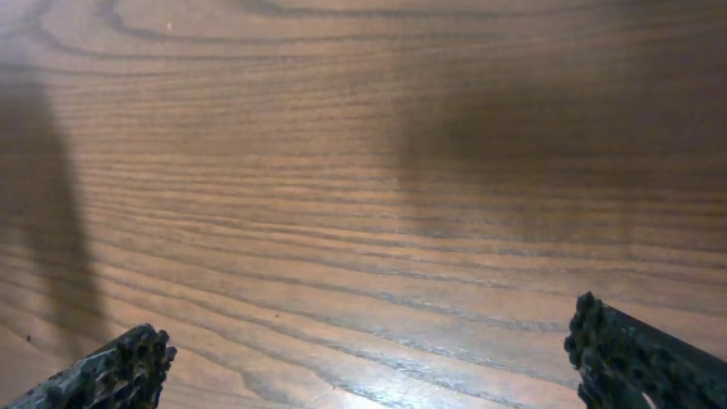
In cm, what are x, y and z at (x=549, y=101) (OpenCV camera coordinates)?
(8.6, -4.8, 19.0)

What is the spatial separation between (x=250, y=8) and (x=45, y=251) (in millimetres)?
222

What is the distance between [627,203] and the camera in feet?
0.574

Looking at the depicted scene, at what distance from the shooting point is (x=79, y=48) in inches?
11.82

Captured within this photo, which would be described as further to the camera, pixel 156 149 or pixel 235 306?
pixel 156 149

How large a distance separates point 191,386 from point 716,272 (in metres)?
0.256

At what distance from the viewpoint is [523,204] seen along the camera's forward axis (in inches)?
7.38

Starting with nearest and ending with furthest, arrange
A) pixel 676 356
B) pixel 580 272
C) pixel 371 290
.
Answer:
pixel 676 356 < pixel 580 272 < pixel 371 290

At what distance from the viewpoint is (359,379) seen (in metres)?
0.200

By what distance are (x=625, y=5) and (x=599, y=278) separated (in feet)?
0.404

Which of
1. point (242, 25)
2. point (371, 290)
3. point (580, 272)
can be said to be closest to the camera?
point (580, 272)

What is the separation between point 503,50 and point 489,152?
0.169 feet

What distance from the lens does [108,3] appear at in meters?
0.297

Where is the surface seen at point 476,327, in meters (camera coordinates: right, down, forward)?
(0.051, 0.056, 0.187)

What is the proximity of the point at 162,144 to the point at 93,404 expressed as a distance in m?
0.222

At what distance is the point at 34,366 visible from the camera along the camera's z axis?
0.269 m

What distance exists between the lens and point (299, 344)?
212mm

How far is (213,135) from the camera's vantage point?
248mm

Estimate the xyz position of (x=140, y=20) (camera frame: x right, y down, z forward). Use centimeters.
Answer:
(-16.0, -13.2, 28.3)

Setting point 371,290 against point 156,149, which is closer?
point 371,290

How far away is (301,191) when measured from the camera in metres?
0.224

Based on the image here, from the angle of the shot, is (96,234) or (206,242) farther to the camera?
(96,234)

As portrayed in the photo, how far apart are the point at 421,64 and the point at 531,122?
63 mm
